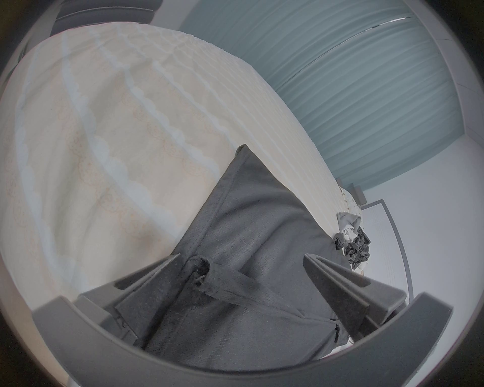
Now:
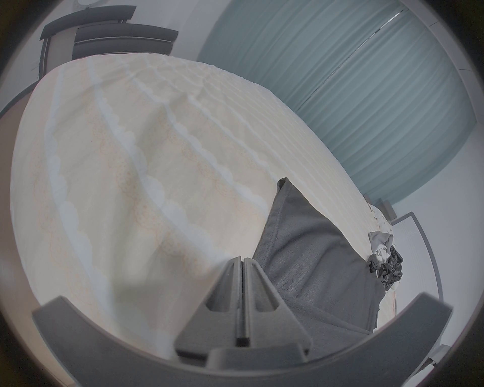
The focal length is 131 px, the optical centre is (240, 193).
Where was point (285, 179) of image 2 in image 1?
[244, 145]
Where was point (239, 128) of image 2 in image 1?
[202, 94]
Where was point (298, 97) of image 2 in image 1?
[280, 76]
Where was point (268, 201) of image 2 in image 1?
[222, 165]
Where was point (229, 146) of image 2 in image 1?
[186, 109]
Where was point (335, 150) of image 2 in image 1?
[311, 133]
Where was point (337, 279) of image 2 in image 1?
[296, 251]
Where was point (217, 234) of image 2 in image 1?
[158, 191]
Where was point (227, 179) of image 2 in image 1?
[177, 140]
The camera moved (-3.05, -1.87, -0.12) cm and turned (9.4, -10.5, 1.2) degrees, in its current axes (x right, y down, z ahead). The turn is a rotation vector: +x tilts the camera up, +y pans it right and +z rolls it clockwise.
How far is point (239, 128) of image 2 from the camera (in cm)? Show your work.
In image 1: (202, 94)
Lens distortion: too large to triangulate
Estimated depth ≈ 23.7 cm
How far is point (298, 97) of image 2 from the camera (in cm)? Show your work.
In image 1: (280, 76)
Lens distortion: too large to triangulate
Estimated depth ≈ 117.2 cm
